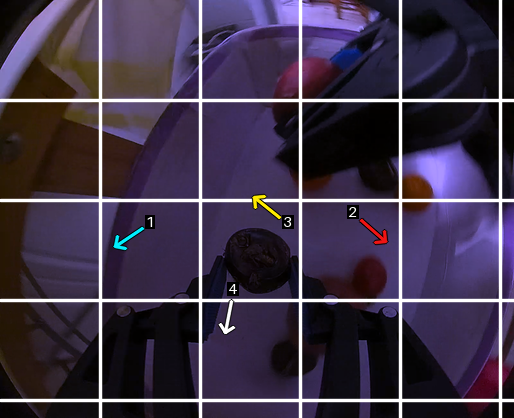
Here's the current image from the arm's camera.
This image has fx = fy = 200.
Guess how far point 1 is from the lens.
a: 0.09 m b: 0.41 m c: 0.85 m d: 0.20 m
a
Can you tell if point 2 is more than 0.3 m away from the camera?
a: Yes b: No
b
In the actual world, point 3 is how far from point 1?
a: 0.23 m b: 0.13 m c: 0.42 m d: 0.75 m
b
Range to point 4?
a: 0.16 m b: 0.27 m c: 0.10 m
a
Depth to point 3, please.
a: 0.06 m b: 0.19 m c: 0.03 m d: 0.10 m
b
